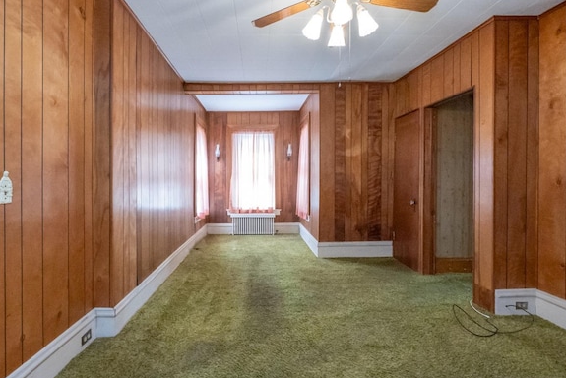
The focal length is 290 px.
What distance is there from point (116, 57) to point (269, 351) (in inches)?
95.1

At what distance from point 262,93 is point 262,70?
2.19 feet

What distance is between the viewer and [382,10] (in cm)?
249

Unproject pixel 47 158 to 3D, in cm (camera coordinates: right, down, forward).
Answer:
(-137, -17, 167)

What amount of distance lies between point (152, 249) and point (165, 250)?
47cm

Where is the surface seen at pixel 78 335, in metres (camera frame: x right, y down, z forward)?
(-1.37, 0.98, 1.91)

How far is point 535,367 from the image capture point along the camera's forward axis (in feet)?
6.09

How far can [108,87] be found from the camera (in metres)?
2.16

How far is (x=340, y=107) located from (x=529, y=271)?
2.92 metres

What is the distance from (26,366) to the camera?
1.47 metres

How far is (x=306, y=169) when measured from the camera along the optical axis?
209 inches

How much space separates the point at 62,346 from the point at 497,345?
2.88m

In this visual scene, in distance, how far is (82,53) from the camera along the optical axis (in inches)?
79.2

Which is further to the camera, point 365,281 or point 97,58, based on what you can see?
point 365,281

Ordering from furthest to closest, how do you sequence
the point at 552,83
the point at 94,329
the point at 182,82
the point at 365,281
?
1. the point at 182,82
2. the point at 365,281
3. the point at 552,83
4. the point at 94,329

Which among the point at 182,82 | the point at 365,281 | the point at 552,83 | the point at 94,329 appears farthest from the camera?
the point at 182,82

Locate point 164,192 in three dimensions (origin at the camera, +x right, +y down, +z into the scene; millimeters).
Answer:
(-1391, 42, 3419)

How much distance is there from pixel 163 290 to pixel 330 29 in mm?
3079

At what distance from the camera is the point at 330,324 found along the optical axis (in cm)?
236

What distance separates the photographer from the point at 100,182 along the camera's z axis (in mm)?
2139

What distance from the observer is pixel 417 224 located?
12.5 ft

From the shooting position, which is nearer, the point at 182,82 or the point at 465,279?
the point at 465,279
